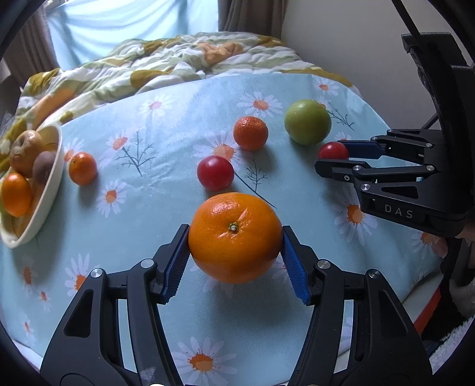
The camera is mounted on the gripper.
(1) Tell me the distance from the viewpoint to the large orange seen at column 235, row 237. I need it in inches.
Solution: About 3.6 in.
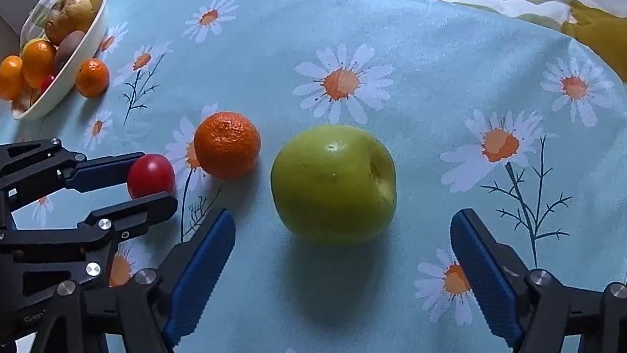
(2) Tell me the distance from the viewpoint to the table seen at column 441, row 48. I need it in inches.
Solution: About 7.4 in.
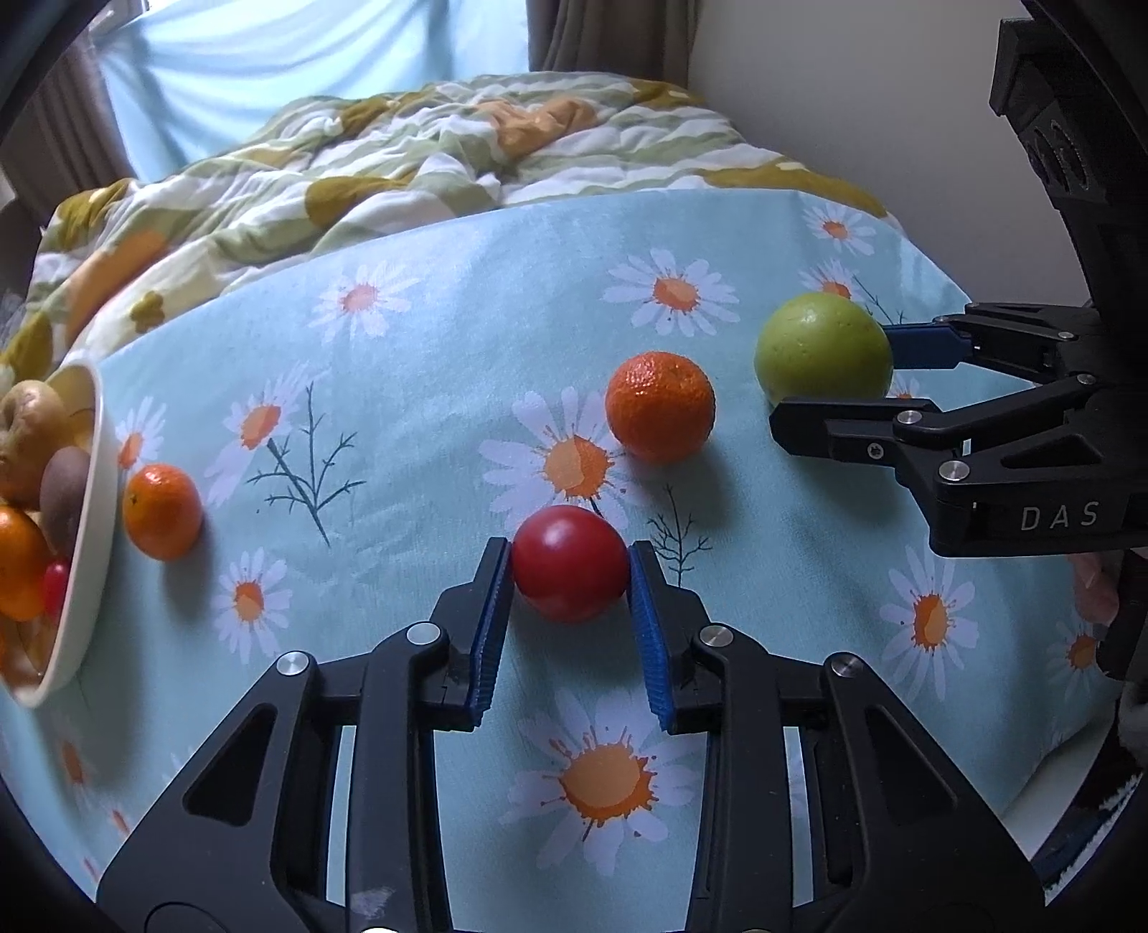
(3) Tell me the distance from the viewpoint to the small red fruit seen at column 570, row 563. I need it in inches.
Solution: About 4.3 in.
